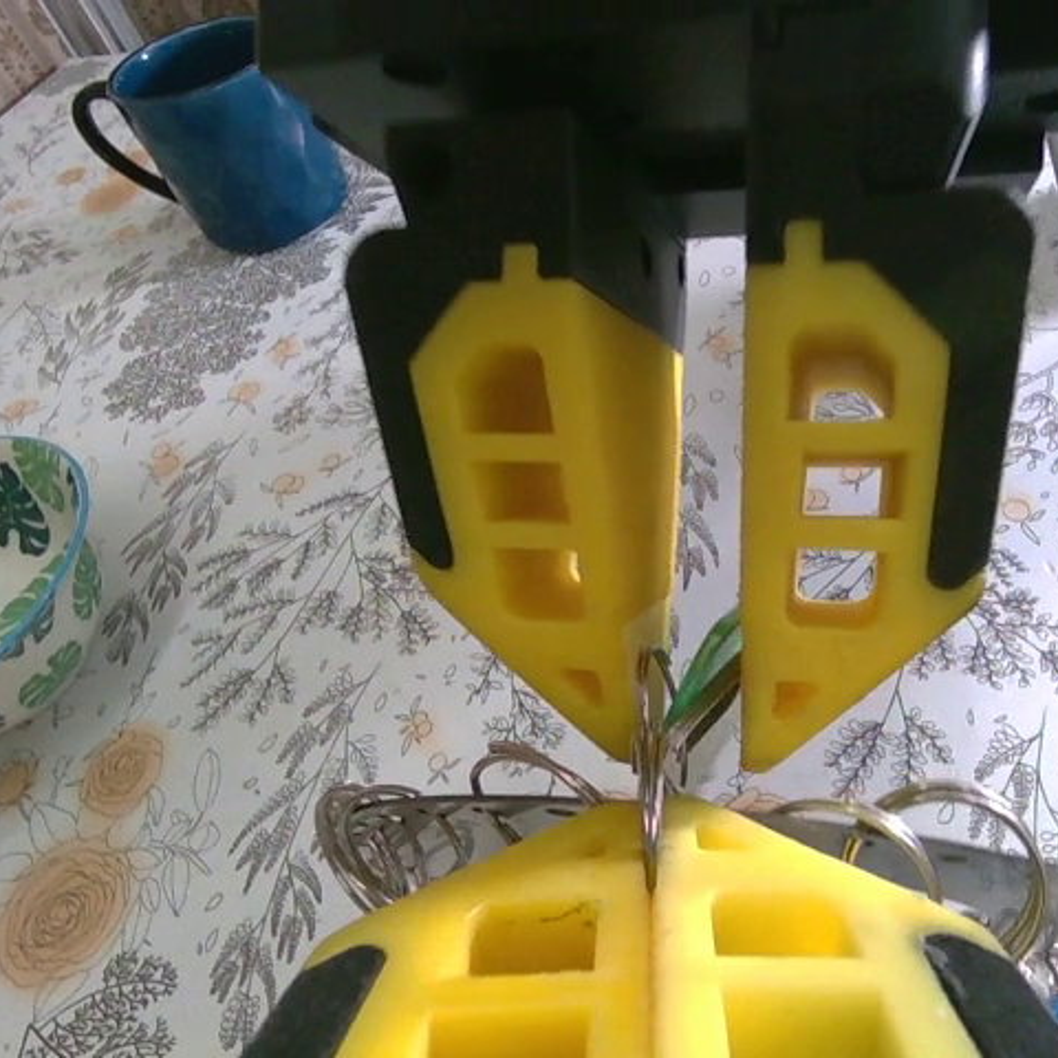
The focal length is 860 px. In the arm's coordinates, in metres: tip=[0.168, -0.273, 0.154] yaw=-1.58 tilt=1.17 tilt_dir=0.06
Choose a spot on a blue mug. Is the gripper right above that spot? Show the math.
Blue mug: at (223, 155)
Spot straight below the gripper: below the image
Error right in the image ≈ -0.211 m
Error up in the image ≈ 0.366 m
Image right, in the arm's axes = (cos(yaw), sin(yaw)) = (cos(-1.58), sin(-1.58)) = (-0.009, -1.000)
Image up, in the arm's axes = (-sin(yaw), cos(yaw)) = (1.000, -0.009)
Move = error right × image right + error up × image up = -0.211 × (-0.009, -1.000) + 0.366 × (1.000, -0.009) = (0.368, 0.208) m
Target = tip + move = (0.168, -0.273) + (0.368, 0.208) = (0.536, -0.065) m
Distance to move = √(0.368² + 0.208²) = 0.423 m
Lined up (within 0.02 m)? 0.423 ≥ 0.02, so no
